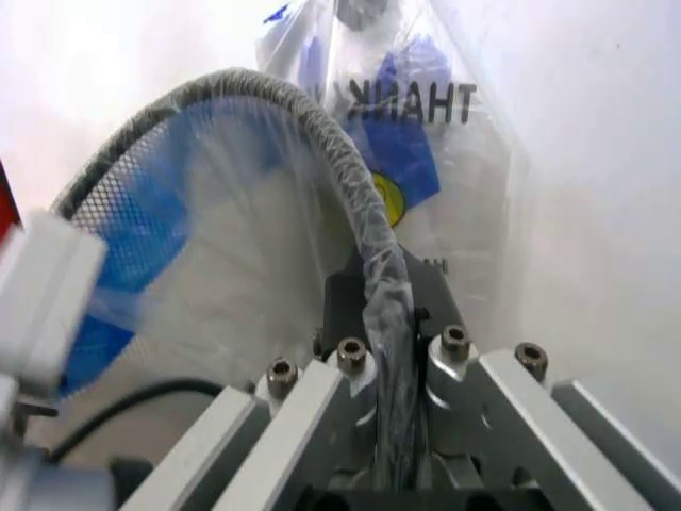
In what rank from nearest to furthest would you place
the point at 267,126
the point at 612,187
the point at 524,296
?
the point at 267,126 < the point at 612,187 < the point at 524,296

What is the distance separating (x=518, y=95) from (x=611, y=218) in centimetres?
14.3

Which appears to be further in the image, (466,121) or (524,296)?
(524,296)

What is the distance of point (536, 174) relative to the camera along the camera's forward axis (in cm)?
38.1

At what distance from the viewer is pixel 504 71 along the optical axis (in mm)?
362

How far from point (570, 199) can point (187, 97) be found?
0.39m

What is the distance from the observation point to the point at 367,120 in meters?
0.37

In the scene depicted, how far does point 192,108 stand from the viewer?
15.9 cm

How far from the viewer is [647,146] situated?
0.34 m

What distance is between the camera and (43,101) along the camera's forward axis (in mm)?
599

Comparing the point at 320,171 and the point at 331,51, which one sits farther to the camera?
the point at 331,51

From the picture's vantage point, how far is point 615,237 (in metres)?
0.38

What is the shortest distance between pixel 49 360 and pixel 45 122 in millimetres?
697

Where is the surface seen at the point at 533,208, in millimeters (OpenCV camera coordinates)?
(224, -43, 393)

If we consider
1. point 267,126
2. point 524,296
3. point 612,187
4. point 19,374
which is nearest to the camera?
point 19,374

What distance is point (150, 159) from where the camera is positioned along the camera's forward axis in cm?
17.5

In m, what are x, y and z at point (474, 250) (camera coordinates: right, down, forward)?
(0.159, -0.007, 0.402)

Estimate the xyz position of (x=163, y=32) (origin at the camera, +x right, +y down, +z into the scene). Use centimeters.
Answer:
(-24.6, -23.8, 48.0)

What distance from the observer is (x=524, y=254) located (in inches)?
16.17

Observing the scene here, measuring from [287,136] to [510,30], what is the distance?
1.032 feet

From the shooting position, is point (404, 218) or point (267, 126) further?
point (404, 218)

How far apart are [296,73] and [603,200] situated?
1.186ft

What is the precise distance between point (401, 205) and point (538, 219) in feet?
0.52
